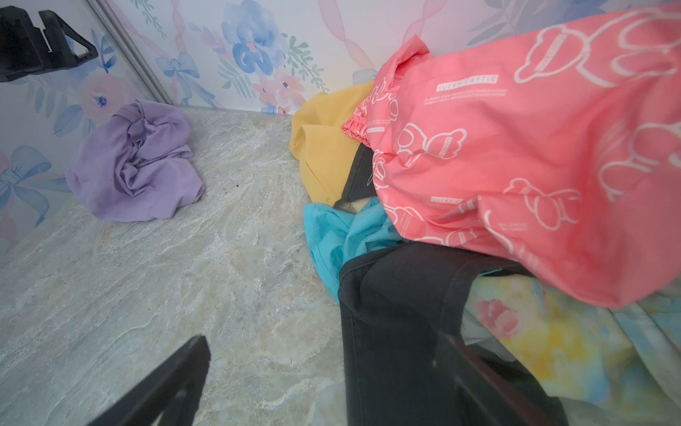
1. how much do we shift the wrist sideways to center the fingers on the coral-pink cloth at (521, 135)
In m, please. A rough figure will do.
right by 0.14m
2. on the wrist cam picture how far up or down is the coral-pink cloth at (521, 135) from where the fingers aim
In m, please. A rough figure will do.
up by 0.06m
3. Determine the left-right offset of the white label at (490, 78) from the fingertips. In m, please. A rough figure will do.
right by 0.12m
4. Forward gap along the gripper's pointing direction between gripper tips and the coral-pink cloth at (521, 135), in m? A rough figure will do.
0.11m
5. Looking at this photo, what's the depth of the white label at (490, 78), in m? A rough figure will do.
0.17m
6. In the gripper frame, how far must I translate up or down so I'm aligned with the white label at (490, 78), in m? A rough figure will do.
up by 0.09m
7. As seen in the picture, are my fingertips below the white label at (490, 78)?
yes
